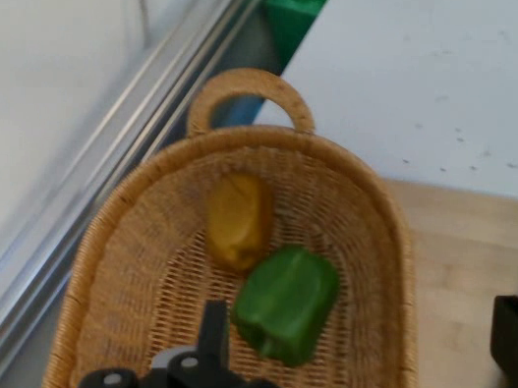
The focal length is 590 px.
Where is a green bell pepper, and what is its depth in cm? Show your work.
Location: (283, 304)
Opposite edges: (262, 355), (306, 249)
Span in the image = √((306 - 262)² + (355 - 249)²) = 115 px
Real span ≈ 8.7 cm
Distance = focal length · real span / span in the image = 590 · 8.7 / 115 = 44.6 cm
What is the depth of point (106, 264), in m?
0.508
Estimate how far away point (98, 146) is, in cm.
68.3
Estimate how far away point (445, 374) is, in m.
0.457
